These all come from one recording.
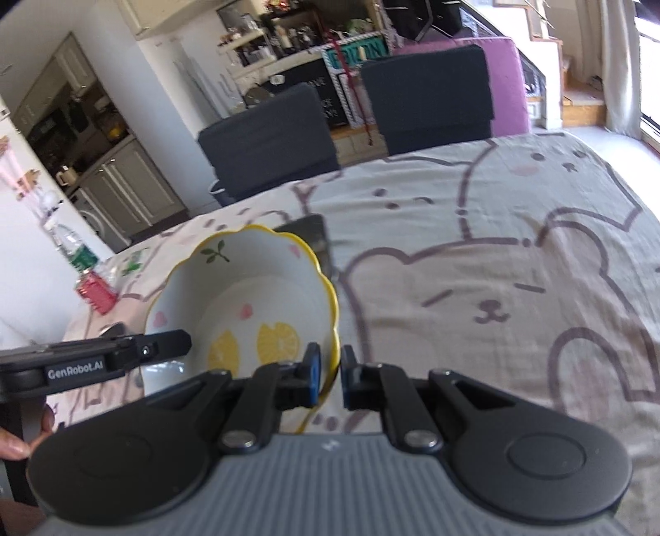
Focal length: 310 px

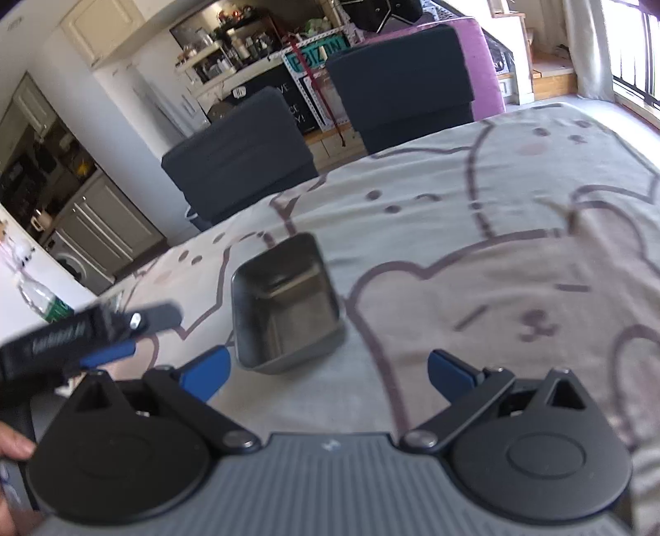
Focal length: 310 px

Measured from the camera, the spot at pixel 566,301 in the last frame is 8.1 inches away.
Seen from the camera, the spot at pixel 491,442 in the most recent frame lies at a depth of 2.0 inches.
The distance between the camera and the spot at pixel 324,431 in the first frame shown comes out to 10.4 inches.
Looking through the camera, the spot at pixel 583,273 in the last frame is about 8.2 inches away.
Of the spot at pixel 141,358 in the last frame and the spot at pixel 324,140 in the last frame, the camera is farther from the spot at pixel 324,140 in the last frame.
